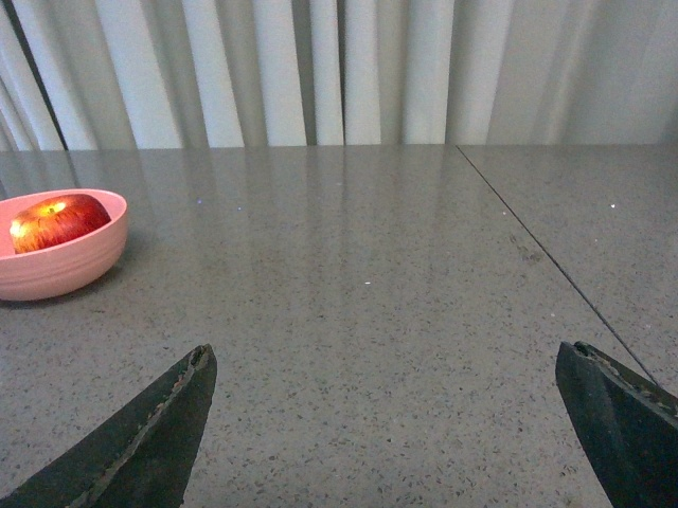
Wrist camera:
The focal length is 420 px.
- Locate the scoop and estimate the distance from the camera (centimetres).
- no scoop in this image
- distance from the apple located at (58, 221) to the point at (410, 286)? Round it.
- 29 cm
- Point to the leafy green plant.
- not in frame
